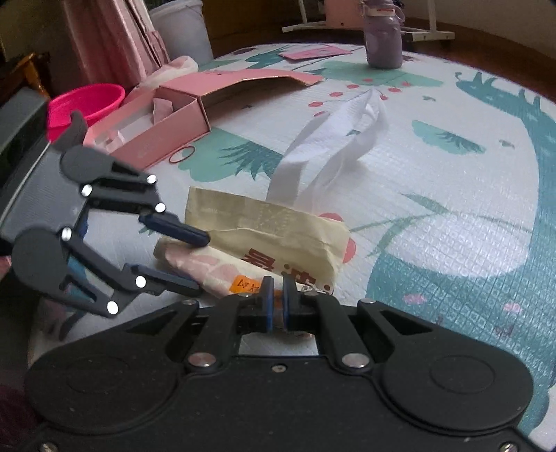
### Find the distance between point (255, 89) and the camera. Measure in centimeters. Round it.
Around 49 centimeters.

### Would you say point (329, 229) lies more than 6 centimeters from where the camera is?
Yes

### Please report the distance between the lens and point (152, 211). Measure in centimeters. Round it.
It's about 19 centimeters away.

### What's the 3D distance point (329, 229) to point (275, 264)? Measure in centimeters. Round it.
4 centimeters or so.

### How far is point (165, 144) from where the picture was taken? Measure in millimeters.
355 millimeters.

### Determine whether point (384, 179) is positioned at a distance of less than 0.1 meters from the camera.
No

